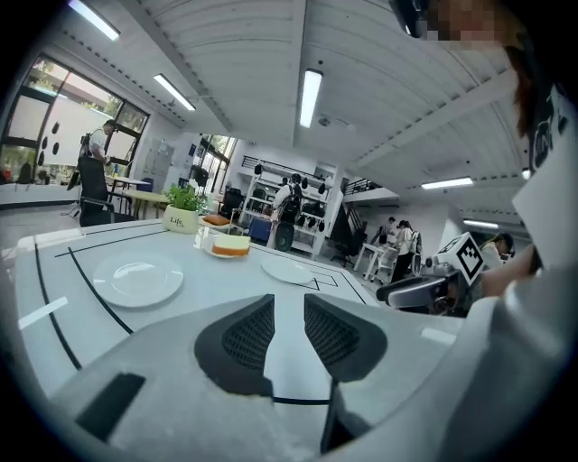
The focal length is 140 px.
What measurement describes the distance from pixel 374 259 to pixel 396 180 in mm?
2622

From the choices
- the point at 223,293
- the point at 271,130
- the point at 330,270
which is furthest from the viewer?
the point at 271,130

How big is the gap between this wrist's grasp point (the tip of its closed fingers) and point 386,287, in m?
0.201

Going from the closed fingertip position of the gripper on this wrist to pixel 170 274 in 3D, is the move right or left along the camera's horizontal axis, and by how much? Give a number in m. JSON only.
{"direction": "left", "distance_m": 0.207}

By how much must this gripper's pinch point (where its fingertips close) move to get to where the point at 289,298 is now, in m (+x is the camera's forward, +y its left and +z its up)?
(0.147, 0.005, -0.095)

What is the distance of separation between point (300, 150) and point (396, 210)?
14.297 ft

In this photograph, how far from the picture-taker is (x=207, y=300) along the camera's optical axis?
17.9cm

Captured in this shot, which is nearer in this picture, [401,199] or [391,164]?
[391,164]

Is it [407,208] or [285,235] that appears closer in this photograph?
[285,235]

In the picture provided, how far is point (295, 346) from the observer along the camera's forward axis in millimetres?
148

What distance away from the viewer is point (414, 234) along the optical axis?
2.172m

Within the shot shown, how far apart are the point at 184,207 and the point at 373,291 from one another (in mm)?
2900

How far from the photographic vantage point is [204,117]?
2.775 m

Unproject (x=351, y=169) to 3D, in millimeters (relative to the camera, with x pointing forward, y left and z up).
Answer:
(3473, -1806, 1599)

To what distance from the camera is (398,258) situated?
90.64 inches

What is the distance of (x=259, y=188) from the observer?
3381 millimetres

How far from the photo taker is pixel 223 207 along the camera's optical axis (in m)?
3.412

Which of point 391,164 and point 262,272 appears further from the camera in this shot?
point 391,164

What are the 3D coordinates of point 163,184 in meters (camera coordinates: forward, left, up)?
(3.094, 3.647, 1.215)

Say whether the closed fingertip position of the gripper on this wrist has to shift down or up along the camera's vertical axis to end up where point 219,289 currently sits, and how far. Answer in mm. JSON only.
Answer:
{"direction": "down", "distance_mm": 61}

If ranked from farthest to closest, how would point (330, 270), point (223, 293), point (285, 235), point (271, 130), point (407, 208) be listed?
1. point (407, 208)
2. point (271, 130)
3. point (285, 235)
4. point (330, 270)
5. point (223, 293)

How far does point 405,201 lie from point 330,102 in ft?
14.995

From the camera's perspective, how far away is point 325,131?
8.348ft

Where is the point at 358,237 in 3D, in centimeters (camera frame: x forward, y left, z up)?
(332.6, -187.1, -32.0)

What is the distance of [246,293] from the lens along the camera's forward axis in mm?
230

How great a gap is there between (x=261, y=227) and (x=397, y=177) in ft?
12.773

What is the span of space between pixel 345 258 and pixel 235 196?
3.407 meters
